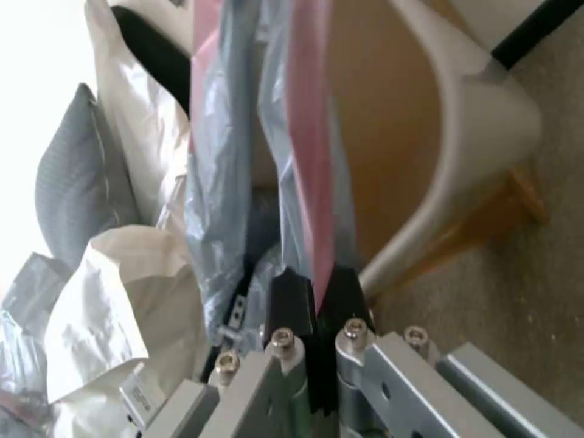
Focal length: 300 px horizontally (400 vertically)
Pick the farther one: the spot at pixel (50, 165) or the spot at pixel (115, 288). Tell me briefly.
Probably the spot at pixel (50, 165).
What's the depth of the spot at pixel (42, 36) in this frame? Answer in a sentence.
The spot at pixel (42, 36) sits about 75.3 centimetres away.
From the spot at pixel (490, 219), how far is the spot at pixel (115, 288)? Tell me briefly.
approx 64.5 centimetres
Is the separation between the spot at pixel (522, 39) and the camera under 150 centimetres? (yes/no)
yes
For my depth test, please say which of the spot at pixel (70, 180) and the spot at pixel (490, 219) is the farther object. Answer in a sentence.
It's the spot at pixel (70, 180).
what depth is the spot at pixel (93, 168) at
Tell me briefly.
Around 66.3 centimetres.
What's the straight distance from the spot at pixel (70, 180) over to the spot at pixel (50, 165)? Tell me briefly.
7.0 centimetres or so.
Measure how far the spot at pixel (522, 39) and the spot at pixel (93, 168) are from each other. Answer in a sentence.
The distance is about 96.6 centimetres.
